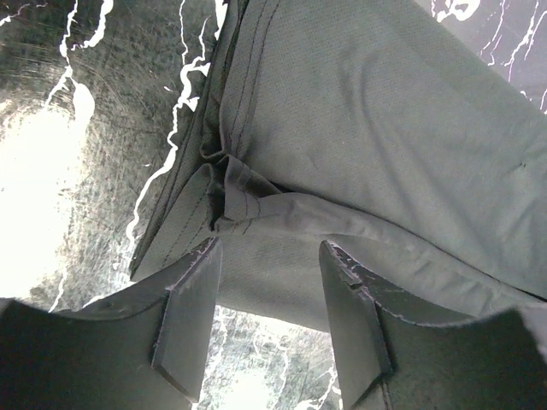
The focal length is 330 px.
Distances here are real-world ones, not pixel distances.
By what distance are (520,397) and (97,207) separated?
17.5 centimetres

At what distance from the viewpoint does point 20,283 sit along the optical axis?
163 millimetres

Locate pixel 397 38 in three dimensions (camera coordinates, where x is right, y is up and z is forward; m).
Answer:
(0.072, 0.099, 0.192)

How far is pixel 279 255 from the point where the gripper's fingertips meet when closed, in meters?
0.060

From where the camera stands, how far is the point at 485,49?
0.709 feet

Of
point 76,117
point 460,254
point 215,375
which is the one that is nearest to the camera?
point 76,117

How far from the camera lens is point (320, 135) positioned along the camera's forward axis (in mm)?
194

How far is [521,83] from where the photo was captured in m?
0.234

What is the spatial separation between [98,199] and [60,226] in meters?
0.023

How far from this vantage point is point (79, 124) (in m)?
0.153

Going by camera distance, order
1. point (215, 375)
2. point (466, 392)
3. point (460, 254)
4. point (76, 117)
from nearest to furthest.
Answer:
point (466, 392)
point (76, 117)
point (215, 375)
point (460, 254)

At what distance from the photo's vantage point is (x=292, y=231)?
7.27 inches

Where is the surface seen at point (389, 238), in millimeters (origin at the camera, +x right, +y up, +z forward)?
(79, -21, 231)

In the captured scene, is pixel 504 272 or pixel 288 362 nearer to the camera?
pixel 288 362

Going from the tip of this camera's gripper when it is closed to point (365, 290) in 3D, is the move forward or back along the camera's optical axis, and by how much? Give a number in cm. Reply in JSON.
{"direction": "back", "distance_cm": 5.8}

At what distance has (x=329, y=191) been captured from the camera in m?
0.206

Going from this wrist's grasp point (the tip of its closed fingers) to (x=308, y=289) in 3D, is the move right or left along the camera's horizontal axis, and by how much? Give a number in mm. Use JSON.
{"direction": "right", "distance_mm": 25}

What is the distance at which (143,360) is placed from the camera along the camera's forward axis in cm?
6.5

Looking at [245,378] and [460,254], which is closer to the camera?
[245,378]

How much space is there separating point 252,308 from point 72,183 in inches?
4.88

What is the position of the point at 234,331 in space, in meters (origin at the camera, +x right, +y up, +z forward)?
(-0.026, -0.079, 0.213)

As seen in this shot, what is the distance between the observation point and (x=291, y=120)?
18.6 cm

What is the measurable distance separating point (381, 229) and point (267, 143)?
100 millimetres

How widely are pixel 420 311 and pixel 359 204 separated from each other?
144 mm

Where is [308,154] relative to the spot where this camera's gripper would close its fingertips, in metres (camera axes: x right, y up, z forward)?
(0.022, 0.051, 0.045)

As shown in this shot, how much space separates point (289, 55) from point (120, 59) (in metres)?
0.083

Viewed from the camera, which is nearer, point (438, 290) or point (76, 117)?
point (76, 117)
